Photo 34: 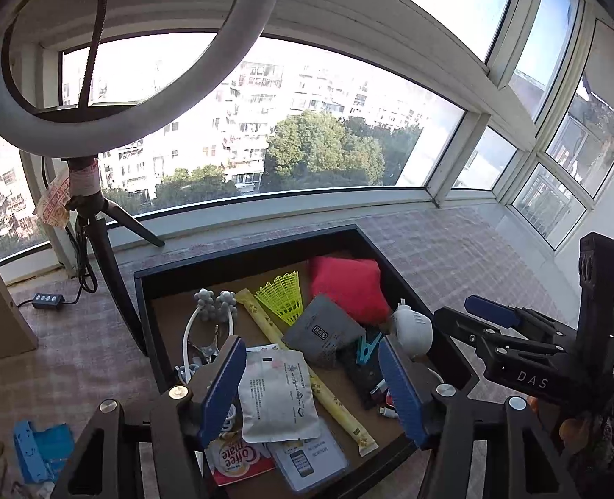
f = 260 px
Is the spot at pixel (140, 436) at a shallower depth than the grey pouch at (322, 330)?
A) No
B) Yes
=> B
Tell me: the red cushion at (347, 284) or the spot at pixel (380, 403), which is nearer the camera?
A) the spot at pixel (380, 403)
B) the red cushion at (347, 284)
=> A
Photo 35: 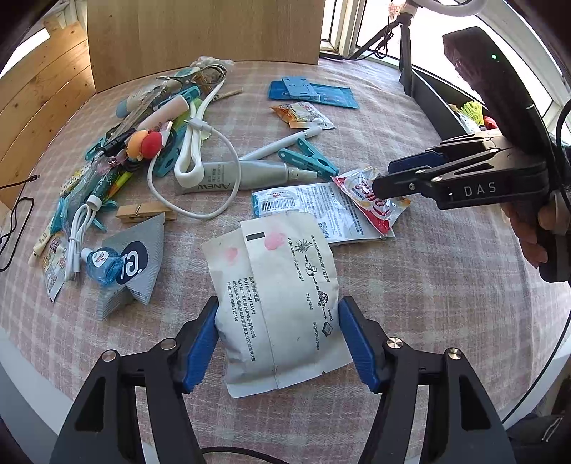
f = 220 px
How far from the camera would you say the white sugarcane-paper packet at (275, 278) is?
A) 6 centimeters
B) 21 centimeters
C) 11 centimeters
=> C
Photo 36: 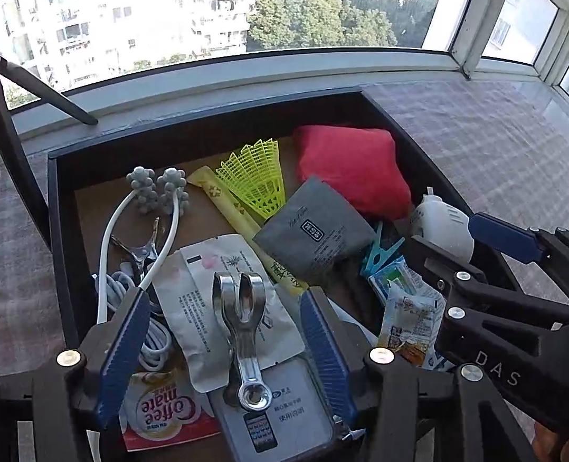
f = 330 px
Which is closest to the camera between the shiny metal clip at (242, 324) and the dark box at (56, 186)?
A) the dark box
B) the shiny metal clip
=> B
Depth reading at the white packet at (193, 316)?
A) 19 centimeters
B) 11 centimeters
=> A
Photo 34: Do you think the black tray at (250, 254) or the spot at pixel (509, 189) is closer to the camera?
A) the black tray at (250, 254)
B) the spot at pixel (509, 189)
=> A
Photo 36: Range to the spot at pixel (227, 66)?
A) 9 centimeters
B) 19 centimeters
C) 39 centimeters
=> C
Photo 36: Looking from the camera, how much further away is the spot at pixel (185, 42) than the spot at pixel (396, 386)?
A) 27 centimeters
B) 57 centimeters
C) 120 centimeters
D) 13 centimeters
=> A
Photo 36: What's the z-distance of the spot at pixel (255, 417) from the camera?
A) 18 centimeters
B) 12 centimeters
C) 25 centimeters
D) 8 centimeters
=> A
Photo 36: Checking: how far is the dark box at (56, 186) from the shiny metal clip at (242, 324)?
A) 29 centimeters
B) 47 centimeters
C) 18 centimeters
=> C
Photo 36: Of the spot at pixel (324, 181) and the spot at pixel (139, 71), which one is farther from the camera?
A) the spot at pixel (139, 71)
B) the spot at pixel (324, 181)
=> A
